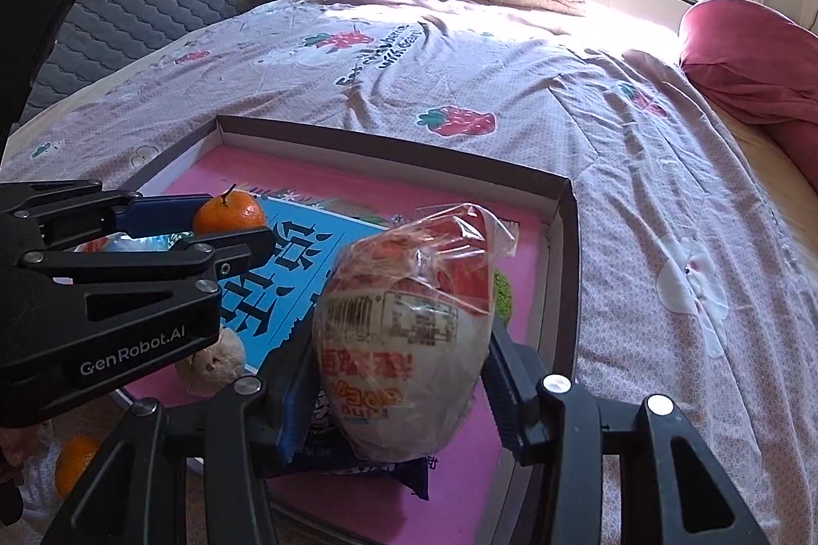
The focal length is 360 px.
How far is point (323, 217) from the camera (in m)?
0.229
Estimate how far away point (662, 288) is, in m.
0.182
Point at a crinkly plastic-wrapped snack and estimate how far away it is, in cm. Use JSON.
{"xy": [407, 329], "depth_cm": 8.0}
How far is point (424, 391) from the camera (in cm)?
7.7
